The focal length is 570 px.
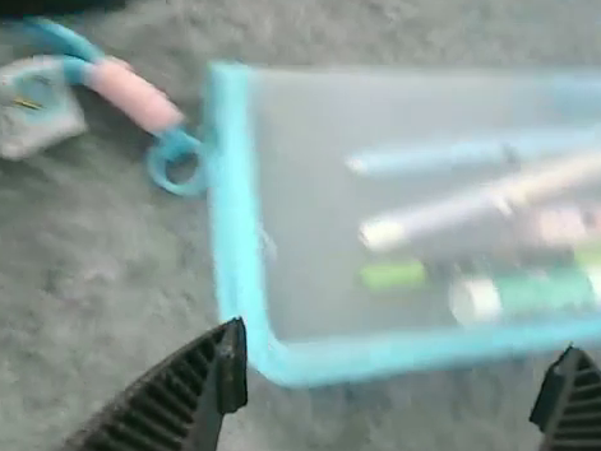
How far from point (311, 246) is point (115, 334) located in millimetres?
84

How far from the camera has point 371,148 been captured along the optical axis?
0.255 m

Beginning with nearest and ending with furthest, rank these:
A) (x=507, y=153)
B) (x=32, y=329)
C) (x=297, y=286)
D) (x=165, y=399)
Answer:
(x=165, y=399)
(x=32, y=329)
(x=297, y=286)
(x=507, y=153)

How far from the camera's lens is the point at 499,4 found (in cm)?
29.4

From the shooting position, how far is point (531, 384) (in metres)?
0.248

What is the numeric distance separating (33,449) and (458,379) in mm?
165

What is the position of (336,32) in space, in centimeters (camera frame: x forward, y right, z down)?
(26.5, 1.6, -8.7)

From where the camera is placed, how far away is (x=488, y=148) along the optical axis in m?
0.271

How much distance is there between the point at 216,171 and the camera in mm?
234

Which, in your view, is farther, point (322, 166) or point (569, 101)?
point (569, 101)

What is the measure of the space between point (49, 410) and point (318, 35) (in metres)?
0.189

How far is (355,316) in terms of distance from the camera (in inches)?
9.27

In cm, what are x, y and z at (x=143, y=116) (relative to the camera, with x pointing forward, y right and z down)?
(22.3, -6.0, -4.2)

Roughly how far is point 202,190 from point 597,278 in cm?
18.6

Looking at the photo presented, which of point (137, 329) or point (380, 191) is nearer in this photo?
point (137, 329)

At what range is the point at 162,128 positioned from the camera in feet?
0.741

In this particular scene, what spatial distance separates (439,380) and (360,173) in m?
0.094

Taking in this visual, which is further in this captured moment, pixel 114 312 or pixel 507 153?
pixel 507 153

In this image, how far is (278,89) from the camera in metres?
0.250

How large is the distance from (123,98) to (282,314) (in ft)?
0.340

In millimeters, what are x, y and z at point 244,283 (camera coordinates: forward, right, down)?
(218, -21, 22)

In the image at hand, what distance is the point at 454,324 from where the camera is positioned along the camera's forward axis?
0.806 ft

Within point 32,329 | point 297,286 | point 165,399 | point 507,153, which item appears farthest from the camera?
point 507,153
